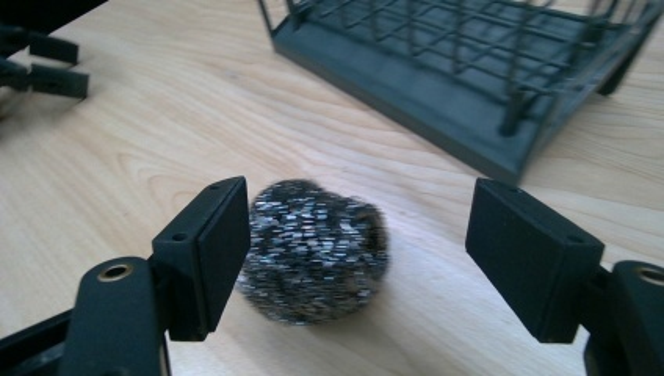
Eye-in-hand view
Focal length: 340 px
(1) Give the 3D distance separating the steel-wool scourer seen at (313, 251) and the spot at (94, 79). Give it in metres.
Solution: 0.346 meters
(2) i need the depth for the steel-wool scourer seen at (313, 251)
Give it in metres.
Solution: 0.113 meters
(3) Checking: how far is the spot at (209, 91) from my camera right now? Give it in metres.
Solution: 0.279 meters
